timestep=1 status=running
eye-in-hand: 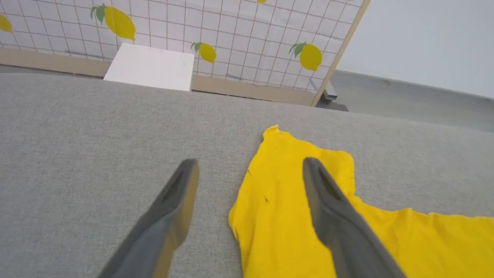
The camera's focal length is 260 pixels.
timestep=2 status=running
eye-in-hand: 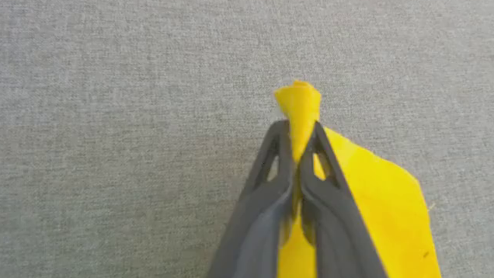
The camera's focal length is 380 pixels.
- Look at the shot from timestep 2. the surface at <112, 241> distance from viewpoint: 14.8 cm
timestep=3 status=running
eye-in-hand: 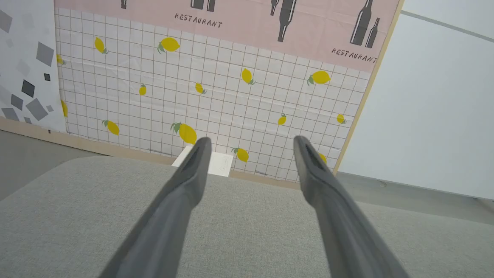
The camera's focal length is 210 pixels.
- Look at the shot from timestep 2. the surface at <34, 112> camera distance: 15.5 cm
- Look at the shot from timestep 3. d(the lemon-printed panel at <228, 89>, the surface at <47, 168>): 85.4 cm
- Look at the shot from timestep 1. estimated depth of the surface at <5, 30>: 76.0 cm
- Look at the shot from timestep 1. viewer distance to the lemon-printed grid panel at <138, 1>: 73.4 cm
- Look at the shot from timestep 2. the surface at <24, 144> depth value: 15.0 cm
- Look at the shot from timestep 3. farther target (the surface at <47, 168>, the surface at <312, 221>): The surface at <47, 168>
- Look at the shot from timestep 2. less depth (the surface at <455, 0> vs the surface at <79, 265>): The surface at <79, 265>
